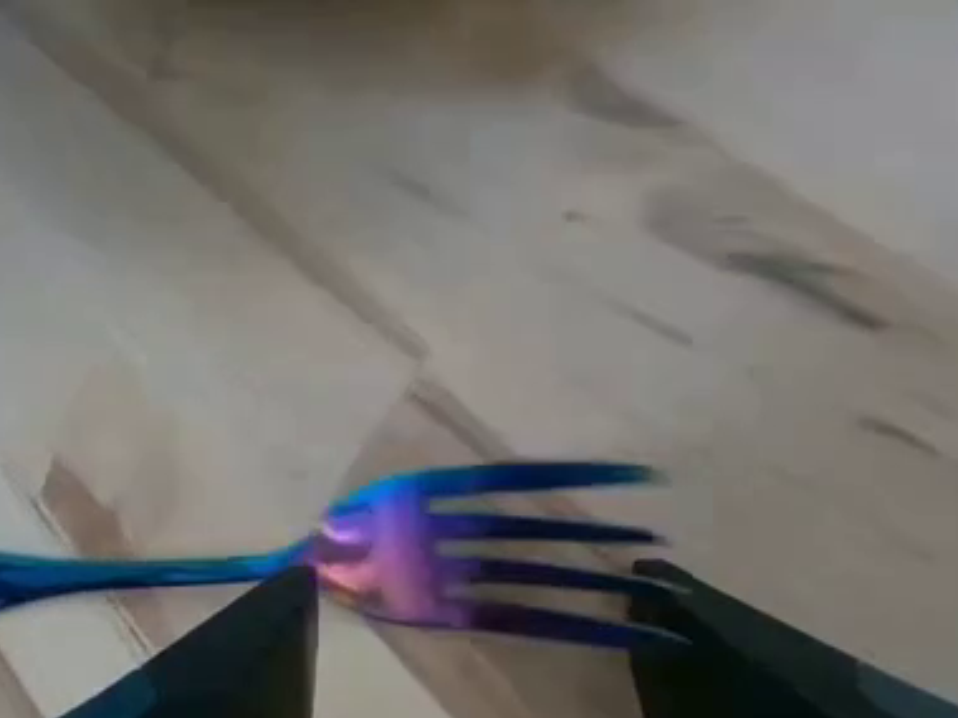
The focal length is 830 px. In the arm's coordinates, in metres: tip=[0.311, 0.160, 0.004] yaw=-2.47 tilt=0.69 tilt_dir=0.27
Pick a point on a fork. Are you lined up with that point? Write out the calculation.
Fork: pixel (375, 557)
Spot straight below the gripper: (546, 574)
Error right in the image ≈ -0.031 m
Error up in the image ≈ -0.002 m
Image right, in the arm's axes = (cos(yaw), sin(yaw)) = (cos(-2.47), sin(-2.47)) = (-0.783, -0.622)
Image up, in the arm's axes = (-sin(yaw), cos(yaw)) = (0.622, -0.783)
Move = error right · image right + error up · image up = -0.031 · (-0.783, -0.622) + (-0.002) · (0.622, -0.783) = (0.023, 0.021) m
Target = tip + move = (0.311, 0.160) + (0.023, 0.021) = (0.334, 0.181) m
Length of the move = √(0.023² + 0.021²) = 0.031 m
Lined up (within 0.02 m)? 0.031 ≥ 0.02, so no
